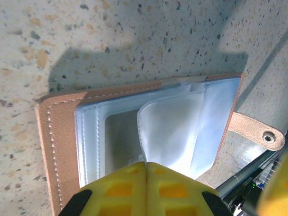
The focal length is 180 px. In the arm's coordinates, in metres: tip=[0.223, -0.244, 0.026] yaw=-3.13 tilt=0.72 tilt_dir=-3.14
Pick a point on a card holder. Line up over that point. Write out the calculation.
Card holder: at (56, 135)
Spot straight below the gripper: (134, 160)
Error right in the image ≈ -0.034 m
Error up in the image ≈ 0.032 m
Image right, in the arm's axes = (cos(yaw), sin(yaw)) = (cos(-3.13), sin(-3.13)) = (-1.000, -0.012)
Image up, in the arm's axes = (-sin(yaw), cos(yaw)) = (0.012, -1.000)
Move = error right × image right + error up × image up = -0.034 × (-1.000, -0.012) + 0.032 × (0.012, -1.000) = (0.034, -0.032) m
New position = tip + move = (0.223, -0.244) + (0.034, -0.032) = (0.257, -0.276) m
Distance to move = √(0.034² + (-0.032)²) = 0.047 m
Lined up before the move (within 0.02 m)? 0.047 ≥ 0.02, so no
